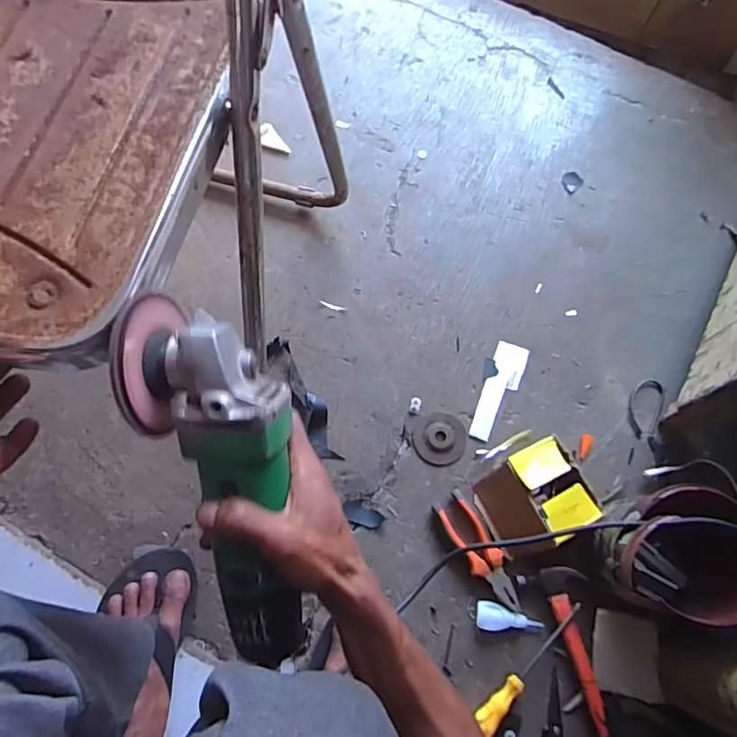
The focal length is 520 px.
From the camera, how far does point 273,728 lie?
24.8 centimetres

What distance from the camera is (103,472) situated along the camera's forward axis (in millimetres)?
701

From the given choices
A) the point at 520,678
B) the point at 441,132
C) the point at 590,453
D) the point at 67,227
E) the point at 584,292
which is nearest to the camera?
the point at 67,227

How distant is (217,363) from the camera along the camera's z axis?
326mm

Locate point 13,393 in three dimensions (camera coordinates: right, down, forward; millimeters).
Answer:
(-264, 18, 383)

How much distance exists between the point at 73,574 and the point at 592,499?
2.169ft

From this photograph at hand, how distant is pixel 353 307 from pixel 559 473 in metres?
0.369

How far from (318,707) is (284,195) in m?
0.720

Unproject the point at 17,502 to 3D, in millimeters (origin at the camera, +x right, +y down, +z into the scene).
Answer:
(-467, 178, 687)

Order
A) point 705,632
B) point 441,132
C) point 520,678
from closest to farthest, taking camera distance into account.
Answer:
point 705,632
point 520,678
point 441,132

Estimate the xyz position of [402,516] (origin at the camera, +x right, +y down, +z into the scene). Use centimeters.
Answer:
(4.5, 19.9, 69.4)

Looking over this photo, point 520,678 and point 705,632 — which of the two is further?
point 520,678

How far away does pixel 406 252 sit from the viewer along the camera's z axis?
812 mm

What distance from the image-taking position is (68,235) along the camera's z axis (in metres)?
0.347

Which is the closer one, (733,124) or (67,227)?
(67,227)

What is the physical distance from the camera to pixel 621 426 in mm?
740

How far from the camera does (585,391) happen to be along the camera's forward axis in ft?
2.468

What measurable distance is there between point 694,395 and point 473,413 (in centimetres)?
27.8

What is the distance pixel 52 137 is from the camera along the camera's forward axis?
0.371m

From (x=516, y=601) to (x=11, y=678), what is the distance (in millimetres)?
553

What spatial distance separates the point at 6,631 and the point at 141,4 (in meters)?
0.448

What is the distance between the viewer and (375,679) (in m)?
0.373
